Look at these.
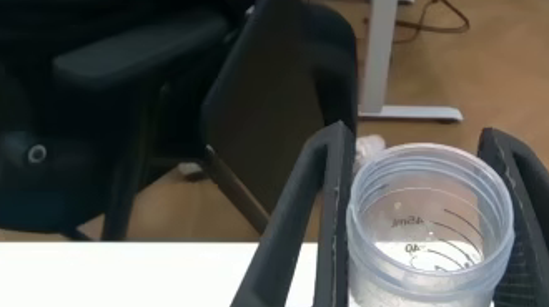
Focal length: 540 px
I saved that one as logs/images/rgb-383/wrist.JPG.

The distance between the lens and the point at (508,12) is 2.33 m.
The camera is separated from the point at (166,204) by 1.41 m.
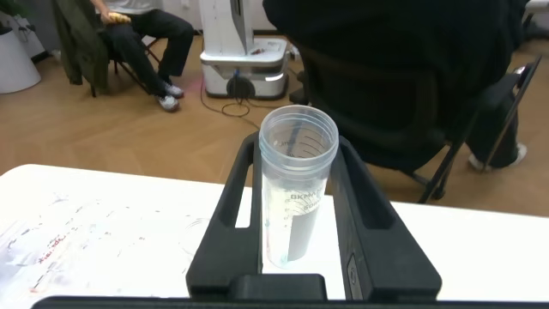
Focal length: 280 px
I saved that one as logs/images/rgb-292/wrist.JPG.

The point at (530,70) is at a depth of 0.73 m.
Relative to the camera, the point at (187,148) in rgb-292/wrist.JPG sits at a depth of 1.59 m.
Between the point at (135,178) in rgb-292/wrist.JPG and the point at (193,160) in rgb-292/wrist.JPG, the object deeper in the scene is the point at (193,160) in rgb-292/wrist.JPG.
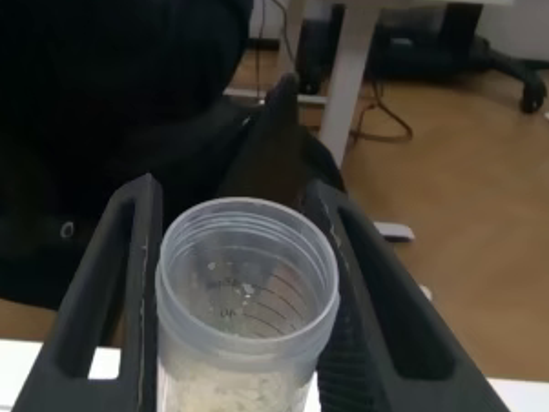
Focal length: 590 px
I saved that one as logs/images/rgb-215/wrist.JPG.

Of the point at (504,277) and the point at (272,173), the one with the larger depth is the point at (504,277).
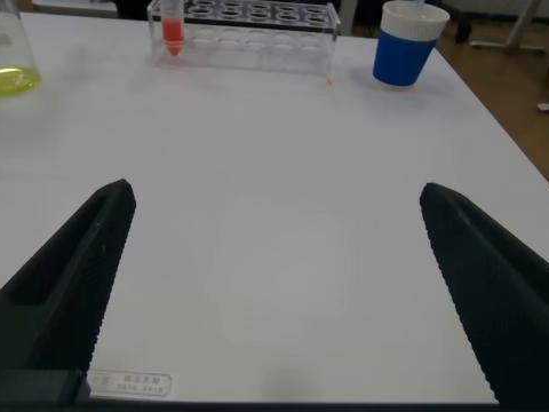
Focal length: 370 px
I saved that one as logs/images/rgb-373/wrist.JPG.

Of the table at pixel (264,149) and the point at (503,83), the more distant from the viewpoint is the point at (503,83).
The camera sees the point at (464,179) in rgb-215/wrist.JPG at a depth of 2.17 m.
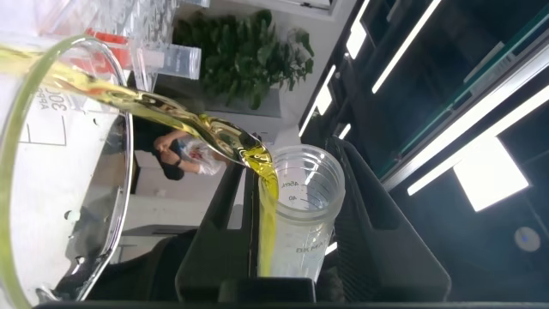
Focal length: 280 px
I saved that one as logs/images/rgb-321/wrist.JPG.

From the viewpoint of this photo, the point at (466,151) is 2.71 m away.
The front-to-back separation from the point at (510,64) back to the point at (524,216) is 0.44 m.
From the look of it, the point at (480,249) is 2.96 m from the camera.
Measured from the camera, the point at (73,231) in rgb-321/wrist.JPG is 0.30 m away.
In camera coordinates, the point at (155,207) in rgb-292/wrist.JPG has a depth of 0.36 m.
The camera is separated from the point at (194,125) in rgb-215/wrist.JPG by 0.73 m.
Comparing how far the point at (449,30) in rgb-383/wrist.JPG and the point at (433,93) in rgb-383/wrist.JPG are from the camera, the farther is the point at (449,30) in rgb-383/wrist.JPG.
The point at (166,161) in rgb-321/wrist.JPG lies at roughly 2.11 m from the camera.
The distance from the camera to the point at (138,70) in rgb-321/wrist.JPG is 0.26 m.
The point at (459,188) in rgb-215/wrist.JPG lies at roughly 2.11 m from the camera.
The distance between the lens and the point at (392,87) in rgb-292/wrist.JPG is 0.64 m.
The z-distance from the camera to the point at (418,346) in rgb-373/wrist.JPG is 0.24 m.
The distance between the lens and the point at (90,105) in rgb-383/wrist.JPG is 0.71 m.
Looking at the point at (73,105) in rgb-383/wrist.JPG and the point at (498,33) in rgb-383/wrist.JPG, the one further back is the point at (498,33) in rgb-383/wrist.JPG.
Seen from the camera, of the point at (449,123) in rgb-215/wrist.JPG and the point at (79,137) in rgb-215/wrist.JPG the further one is the point at (449,123) in rgb-215/wrist.JPG.
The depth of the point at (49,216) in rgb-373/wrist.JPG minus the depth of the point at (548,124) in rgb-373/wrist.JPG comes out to -1.75 m.
